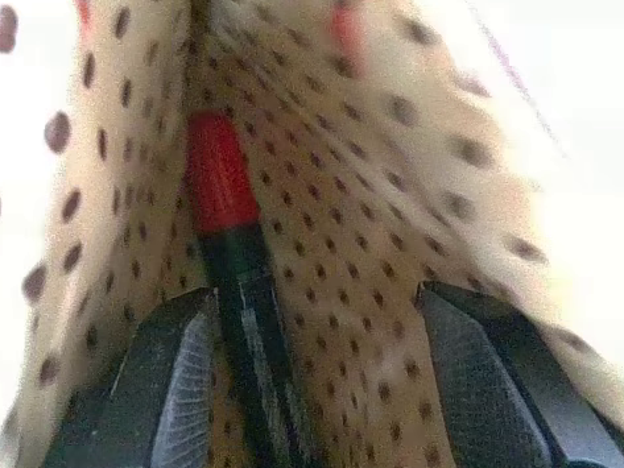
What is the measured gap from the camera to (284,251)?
12.7 cm

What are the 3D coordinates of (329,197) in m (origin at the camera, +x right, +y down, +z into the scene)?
(0.004, -0.008, 0.112)

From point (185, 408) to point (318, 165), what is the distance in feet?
0.193

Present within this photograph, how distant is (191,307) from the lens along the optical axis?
0.251 feet

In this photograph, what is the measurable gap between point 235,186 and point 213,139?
1.2cm

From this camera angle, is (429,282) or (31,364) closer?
(31,364)

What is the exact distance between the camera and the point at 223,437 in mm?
124

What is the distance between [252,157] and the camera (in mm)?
121

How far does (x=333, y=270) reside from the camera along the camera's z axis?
0.122 metres

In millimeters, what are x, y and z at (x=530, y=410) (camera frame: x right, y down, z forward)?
(25, 21, 60)

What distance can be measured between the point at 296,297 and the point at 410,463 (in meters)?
0.047

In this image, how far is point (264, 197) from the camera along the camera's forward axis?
12.4 centimetres

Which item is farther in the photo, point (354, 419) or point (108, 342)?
point (354, 419)

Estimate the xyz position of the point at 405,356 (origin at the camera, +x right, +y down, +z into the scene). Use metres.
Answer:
(0.020, 0.026, 0.109)

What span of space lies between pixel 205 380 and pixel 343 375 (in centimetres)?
5.6

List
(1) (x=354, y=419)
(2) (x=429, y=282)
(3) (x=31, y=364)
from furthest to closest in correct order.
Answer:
(1) (x=354, y=419) → (2) (x=429, y=282) → (3) (x=31, y=364)

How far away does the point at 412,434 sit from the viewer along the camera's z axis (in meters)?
0.104

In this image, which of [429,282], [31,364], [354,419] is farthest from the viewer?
[354,419]

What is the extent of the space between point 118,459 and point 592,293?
2.32 inches

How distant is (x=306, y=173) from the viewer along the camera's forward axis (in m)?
0.113

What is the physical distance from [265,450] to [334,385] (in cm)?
2.4

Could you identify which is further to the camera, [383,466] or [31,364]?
[383,466]

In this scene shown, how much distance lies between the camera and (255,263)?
124 millimetres
